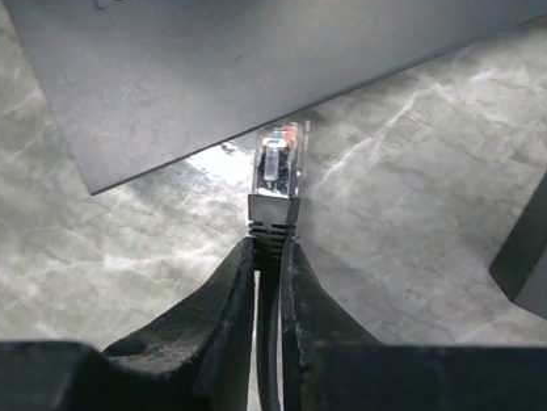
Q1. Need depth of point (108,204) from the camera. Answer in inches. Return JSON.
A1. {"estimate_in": 6.9}

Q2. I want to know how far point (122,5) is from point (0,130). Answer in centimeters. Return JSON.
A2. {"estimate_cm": 7.3}

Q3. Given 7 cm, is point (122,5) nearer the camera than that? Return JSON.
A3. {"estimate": false}

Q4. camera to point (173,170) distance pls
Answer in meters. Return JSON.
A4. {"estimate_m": 0.168}

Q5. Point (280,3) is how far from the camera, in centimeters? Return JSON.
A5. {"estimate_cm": 12.4}

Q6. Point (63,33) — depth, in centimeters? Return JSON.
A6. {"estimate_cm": 13.3}

